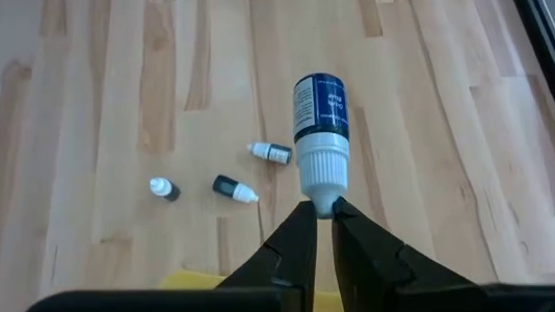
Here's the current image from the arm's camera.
Camera distance of the small blue food coloring bottle at (320, 106)? Answer in a sentence. The depth is 110 mm.
Depth estimate for the spot at pixel (163, 252), please. Answer in a sentence. It's about 349 mm away.
Give the 3D distance separating the spot at pixel (533, 195) and the spot at pixel (396, 201). Tell me briefly. Roughly 150 mm.
How far would I have to move to get from the spot at pixel (163, 252) to the small blue food coloring bottle at (320, 106) in a straight line? Tell me briefly. About 295 mm.
How far off is the spot at pixel (0, 290) from the spot at pixel (329, 54)? Tell me briefly. Roughly 433 mm.
How do the spot at pixel (329, 54) and the spot at pixel (191, 269) compare, which is closer to the camera? Tell me briefly. Closer: the spot at pixel (191, 269)
How far does the spot at pixel (302, 68) sit from the spot at pixel (191, 269)? Tell me briefly. Approximately 262 mm.
Estimate how far from the lens the spot at pixel (302, 68) is. Answer in a sentence. The spot at pixel (302, 68) sits about 416 mm away.
